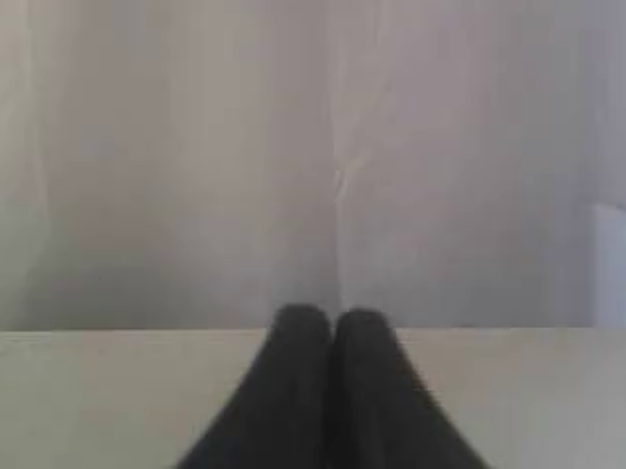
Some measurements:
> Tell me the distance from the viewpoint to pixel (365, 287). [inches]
I'd estimate 4.2 inches.
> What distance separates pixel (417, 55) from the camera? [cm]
Around 77.6 centimetres.
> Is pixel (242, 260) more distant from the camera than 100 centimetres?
no
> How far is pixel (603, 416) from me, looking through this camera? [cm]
Estimated at 65.6 centimetres.
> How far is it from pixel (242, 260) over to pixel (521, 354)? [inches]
Around 9.6 inches.
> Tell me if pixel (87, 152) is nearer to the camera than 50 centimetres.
no
